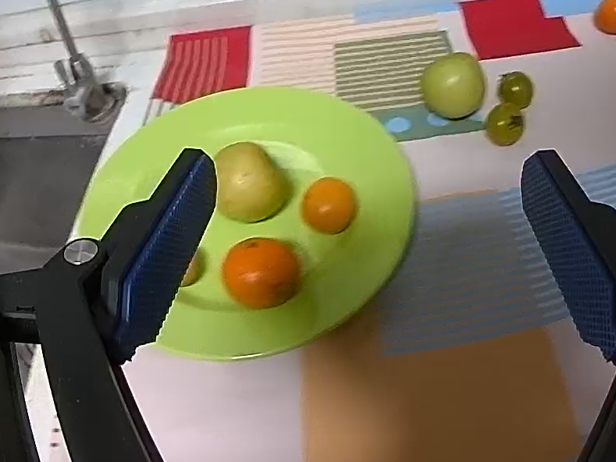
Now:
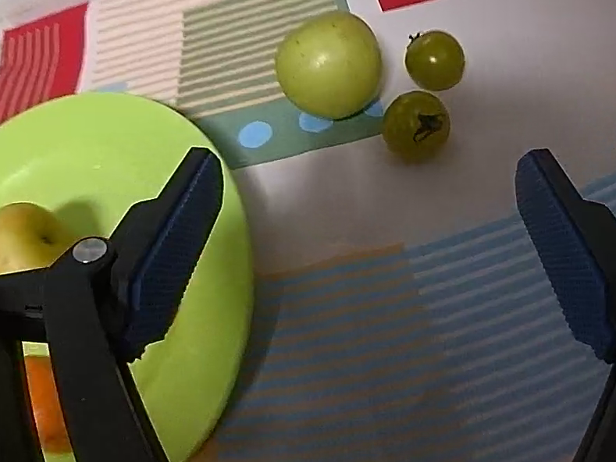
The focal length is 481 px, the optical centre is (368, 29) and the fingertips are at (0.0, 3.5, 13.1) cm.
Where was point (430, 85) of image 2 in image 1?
[513, 103]
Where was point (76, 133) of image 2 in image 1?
[272, 111]
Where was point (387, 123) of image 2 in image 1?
[488, 122]
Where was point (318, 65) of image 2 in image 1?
[451, 82]
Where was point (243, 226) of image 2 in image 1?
[407, 167]
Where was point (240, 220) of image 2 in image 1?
[405, 164]
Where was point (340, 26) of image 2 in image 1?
[467, 60]
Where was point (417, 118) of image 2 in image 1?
[509, 117]
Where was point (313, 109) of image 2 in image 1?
[441, 111]
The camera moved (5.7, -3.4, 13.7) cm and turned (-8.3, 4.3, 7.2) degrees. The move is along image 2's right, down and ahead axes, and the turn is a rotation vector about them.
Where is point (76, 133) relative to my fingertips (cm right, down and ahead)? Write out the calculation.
Match in image 1: (272, 111)
Lens distortion: too large to triangulate
Estimated depth ≈ 22.2 cm
Right of the camera ≈ -15.9 cm
Down from the camera ≈ 5.7 cm
Offset = (right, down, depth) - fingertips = (-15.9, 5.7, 22.2) - (0.0, 3.5, 13.1) = (-15.9, 2.2, 9.1) cm
Is that point where the fingertips would close? no
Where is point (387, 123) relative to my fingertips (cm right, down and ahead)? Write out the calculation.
Match in image 1: (488, 122)
Lens distortion: small
Corrected for the turn = (488, 122) rotated by (8.3, -4.3, -7.2) degrees = (455, 37)
Shift in y = 37 - 123 = -86 px
Pixels from centre = 37 - 29 = 8 px
Depth = (focal length · move down - pixels from centre · move ahead) / shift = (481 · (-3.4) - 8 · 13.7) / (-86) = (-1635.4 - 109.6) / (-86) = -1745 / (-86) = 20.3 cm
Right of the camera = (x - centre x) · depth / focal length = (387 - 368) · 20.3 / 481 = 0.8 cm
Down from the camera = (y - centre y) · depth / focal length = (123 - 29) · 20.3 / 481 = 4.0 cm
Offset = (right, down, depth) - fingertips = (0.8, 4.0, 20.3) - (0.0, 3.5, 13.1) = (0.8, 0.5, 7.2) cm
Is that point where the fingertips would close? no
